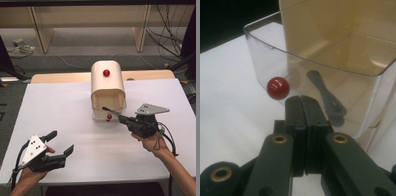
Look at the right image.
Do you know how wide the red knob at x=278, y=88 is in centimetres? Number only.
=> 1.6
Along the viewing direction, how far away is the red knob at x=278, y=88 in centimetres? Number only.
=> 12.5
